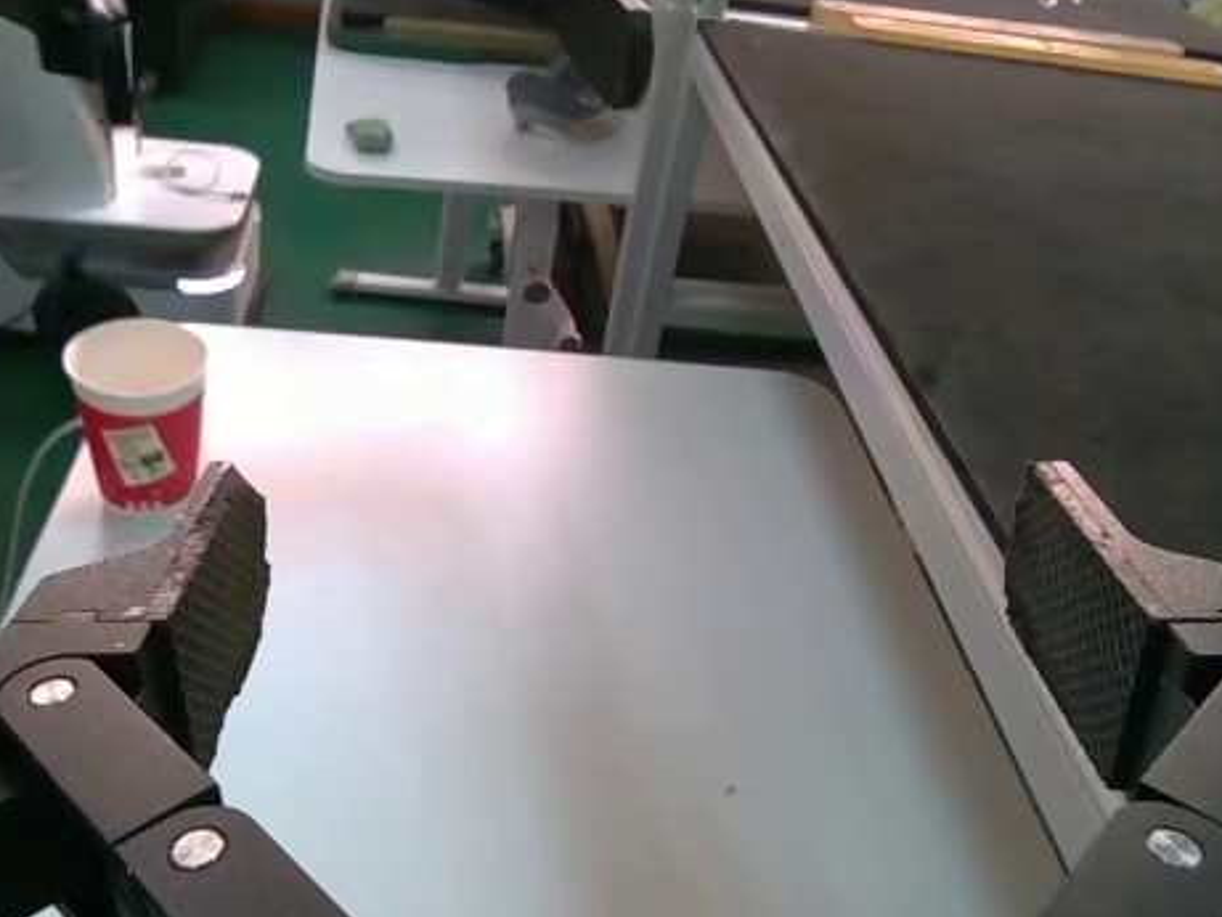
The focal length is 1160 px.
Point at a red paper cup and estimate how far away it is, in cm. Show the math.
Pixel: (133, 412)
Edge pixels: (133, 319), (133, 512)
Apparent span = 512 - 319 = 193 px
Actual span ≈ 12.6 cm
Depth = focal length * actual span / apparent span = 1160 * 12.6 / 193 = 75.7 cm
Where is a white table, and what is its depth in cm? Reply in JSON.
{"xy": [536, 655], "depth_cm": 68.5}
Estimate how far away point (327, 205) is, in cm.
309.7
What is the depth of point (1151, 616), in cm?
11.4
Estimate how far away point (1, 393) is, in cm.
215.4
